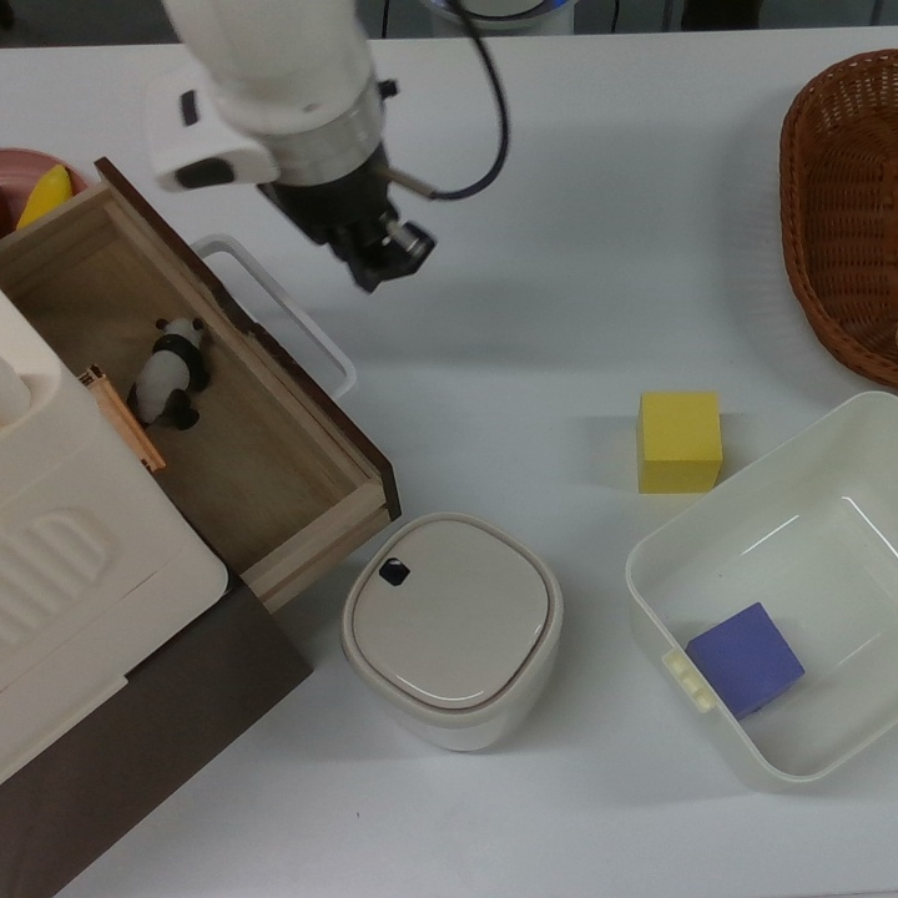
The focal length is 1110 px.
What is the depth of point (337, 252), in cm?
75.7
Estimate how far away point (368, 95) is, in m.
0.59
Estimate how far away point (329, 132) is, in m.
0.58
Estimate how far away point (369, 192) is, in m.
0.66
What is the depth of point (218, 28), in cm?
50.0
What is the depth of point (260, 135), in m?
0.57
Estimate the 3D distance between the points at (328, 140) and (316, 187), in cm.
5.0
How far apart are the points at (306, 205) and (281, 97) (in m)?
0.10
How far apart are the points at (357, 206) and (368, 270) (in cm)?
11.4
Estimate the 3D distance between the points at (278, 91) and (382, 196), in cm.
13.5
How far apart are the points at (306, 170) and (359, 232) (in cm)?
10.3
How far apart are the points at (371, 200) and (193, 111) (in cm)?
11.2
